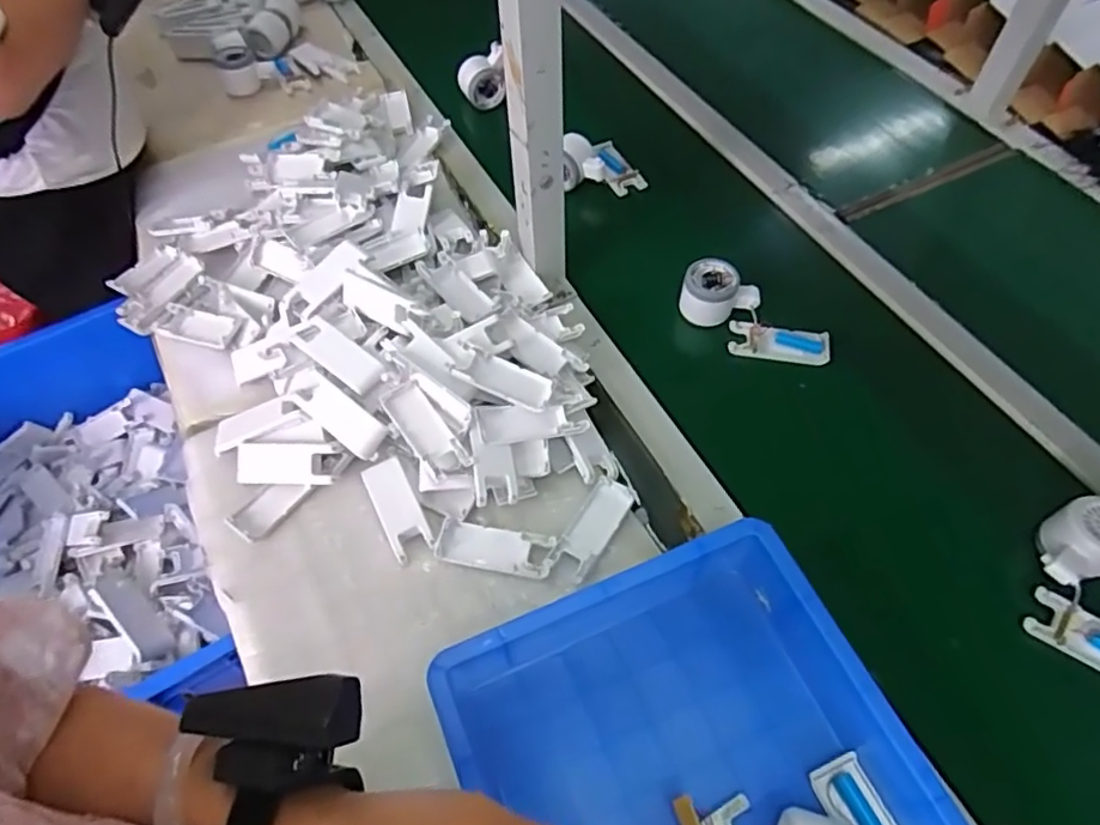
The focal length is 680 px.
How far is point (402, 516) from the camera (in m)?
0.621
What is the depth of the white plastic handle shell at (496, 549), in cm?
61.0
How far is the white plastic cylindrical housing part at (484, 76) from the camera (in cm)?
99.5
